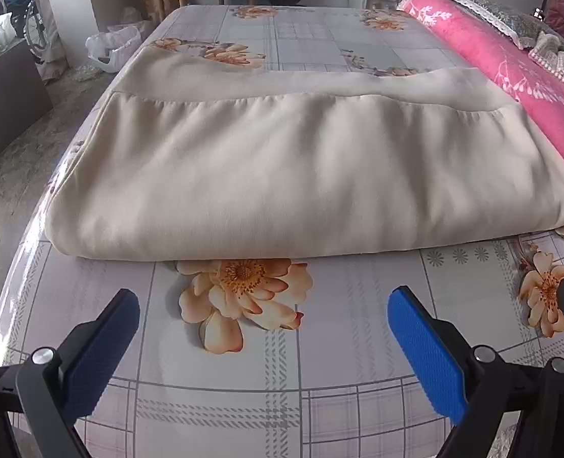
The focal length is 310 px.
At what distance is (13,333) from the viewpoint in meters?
0.166

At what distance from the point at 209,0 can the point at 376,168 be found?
1918mm

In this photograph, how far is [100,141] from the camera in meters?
0.237

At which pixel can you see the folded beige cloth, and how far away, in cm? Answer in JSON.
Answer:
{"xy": [313, 172], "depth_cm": 20.6}

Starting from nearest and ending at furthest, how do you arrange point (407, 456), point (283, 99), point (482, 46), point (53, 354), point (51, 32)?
point (53, 354)
point (407, 456)
point (283, 99)
point (482, 46)
point (51, 32)

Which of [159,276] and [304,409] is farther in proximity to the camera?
[159,276]

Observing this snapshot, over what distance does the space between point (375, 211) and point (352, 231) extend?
20 mm

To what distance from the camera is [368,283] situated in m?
0.213

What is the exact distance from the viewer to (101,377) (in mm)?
76

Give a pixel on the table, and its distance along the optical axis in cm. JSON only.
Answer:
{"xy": [212, 395], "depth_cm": 16.5}

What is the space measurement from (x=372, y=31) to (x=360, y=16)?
0.331 ft

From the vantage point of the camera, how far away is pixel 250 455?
145 millimetres

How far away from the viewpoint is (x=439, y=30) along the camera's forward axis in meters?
0.557

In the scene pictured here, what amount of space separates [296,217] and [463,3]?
0.891m

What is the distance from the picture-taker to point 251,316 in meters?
0.197

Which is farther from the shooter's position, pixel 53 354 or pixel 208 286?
pixel 208 286

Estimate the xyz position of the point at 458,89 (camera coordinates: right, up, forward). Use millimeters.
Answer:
(210, 158, 296)

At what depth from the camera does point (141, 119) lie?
0.250 meters

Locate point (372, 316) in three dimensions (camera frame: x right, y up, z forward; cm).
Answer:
(6.1, -5.9, 19.8)
